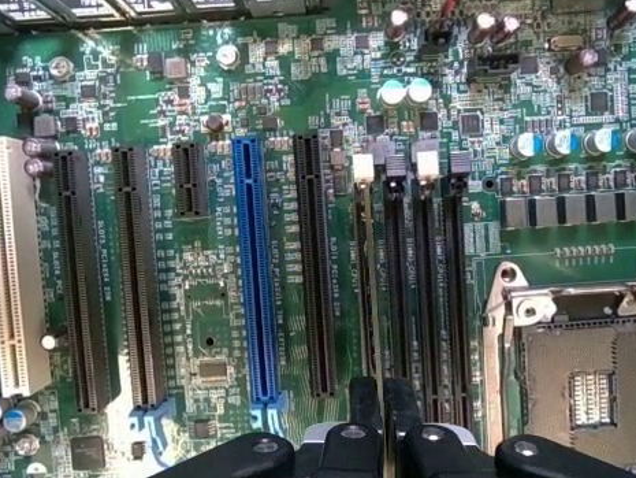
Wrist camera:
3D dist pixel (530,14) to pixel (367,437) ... 15.7 cm
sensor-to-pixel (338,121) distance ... 19.1 cm
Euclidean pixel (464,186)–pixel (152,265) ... 11.2 cm
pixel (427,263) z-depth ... 18.9 cm
